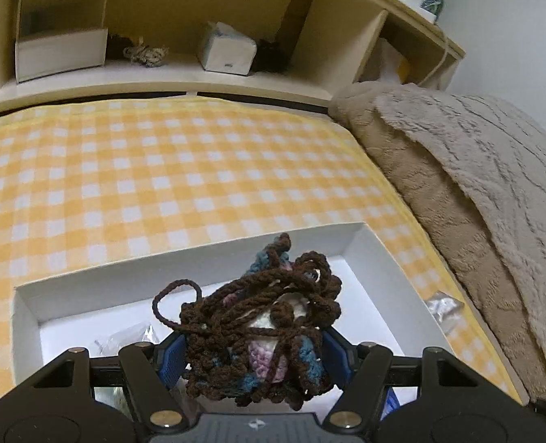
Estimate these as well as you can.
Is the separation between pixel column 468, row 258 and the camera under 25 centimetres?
No.
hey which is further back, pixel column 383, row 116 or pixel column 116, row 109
Pixel column 383, row 116.
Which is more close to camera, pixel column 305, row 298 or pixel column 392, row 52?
Pixel column 305, row 298.
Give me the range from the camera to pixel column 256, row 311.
Approximately 11.6 centimetres.
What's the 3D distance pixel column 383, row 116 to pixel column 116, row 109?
Approximately 42.6 centimetres.
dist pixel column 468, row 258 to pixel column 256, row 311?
Approximately 41.1 centimetres.
